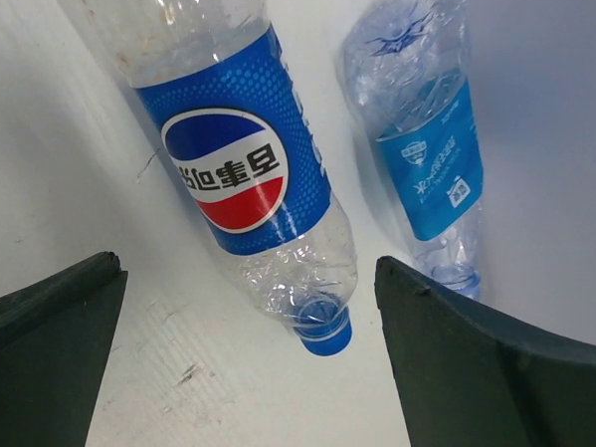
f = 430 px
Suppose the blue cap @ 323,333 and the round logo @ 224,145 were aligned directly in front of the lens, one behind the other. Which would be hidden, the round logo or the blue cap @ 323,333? the blue cap
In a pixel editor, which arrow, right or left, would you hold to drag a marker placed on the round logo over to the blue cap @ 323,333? right
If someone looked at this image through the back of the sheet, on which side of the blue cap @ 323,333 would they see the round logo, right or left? right
